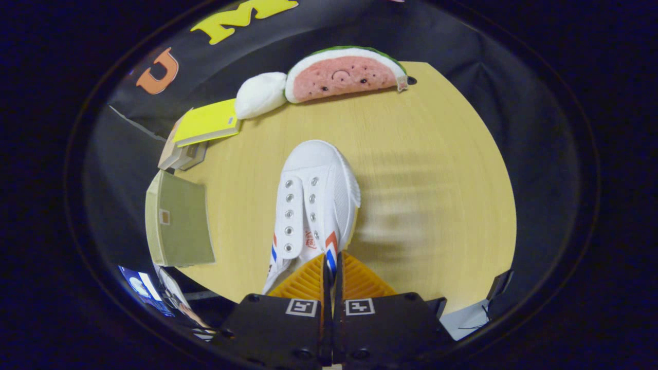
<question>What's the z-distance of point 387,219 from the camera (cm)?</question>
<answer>24.7 cm</answer>
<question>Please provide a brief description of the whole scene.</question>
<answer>A wide-angle camera looks down on a table where a white shoe lies in front of a gripper with orange fingers. Farther back are a plush toy resembling a watermelon slice and a rounded white object, with a yellow item and a greenish box-like object to the left. Dark material with large colored letters is visible beyond the table.</answer>
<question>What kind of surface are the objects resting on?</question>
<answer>The objects are resting on a light, wood-toned tabletop.</answer>
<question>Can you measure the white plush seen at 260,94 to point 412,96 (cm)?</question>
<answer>36.8 cm</answer>
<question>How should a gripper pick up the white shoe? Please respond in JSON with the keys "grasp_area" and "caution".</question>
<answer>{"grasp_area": "the side walls or the heel of the shoe", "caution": "close gently to avoid crushing or soiling the white upper"}</answer>
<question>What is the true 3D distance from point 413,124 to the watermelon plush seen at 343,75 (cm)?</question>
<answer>18.9 cm</answer>
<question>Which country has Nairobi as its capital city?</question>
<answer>Nairobi is the capital city of Kenya.</answer>
